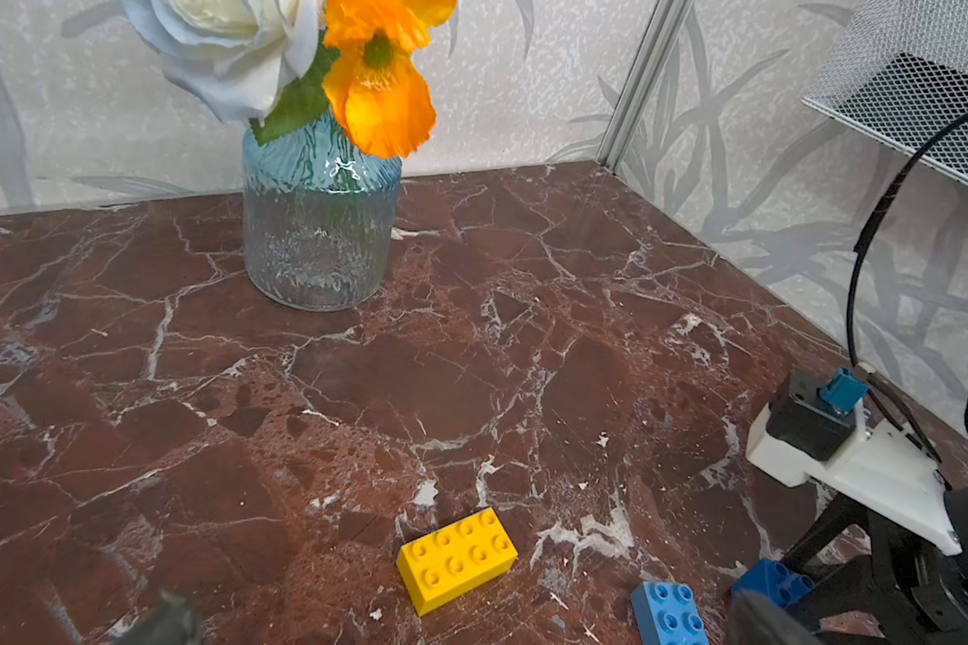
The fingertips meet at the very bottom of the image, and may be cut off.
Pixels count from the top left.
Question: Closer to the TCP: the yellow eight-stud lego brick at pixel (467, 552) or the short blue brick at pixel (676, 643)?
Answer: yellow eight-stud lego brick

